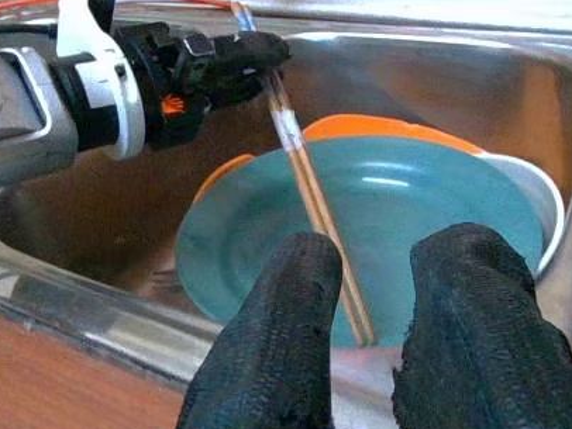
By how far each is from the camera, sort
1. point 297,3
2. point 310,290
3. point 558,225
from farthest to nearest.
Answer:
point 297,3
point 558,225
point 310,290

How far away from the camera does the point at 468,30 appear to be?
520 millimetres

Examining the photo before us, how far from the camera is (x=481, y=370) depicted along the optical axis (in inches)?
2.54

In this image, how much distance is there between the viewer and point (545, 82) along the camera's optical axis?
17.22 inches

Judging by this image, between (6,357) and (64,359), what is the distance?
25 millimetres

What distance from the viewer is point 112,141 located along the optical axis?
314 mm

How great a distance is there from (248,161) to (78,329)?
9.33 inches

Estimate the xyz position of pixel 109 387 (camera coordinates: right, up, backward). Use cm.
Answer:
(-6.6, -6.5, -22.1)

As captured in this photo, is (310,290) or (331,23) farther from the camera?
(331,23)

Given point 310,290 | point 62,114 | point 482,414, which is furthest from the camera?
point 62,114

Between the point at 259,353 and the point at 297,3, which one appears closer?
the point at 259,353

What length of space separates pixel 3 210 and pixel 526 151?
0.394 m

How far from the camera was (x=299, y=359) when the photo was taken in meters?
0.069

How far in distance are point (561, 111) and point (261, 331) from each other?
0.421m

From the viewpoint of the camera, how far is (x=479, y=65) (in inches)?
19.05

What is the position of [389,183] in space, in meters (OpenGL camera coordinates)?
(0.082, 0.025, -0.440)

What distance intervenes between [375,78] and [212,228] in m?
0.244

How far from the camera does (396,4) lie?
573 millimetres

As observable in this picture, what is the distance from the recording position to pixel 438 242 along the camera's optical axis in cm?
9.5

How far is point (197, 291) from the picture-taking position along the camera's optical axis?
348mm

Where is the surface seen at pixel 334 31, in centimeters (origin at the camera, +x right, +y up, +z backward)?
(4.9, 18.4, -56.0)

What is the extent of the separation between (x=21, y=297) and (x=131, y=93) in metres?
0.113

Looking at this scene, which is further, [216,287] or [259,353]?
[216,287]
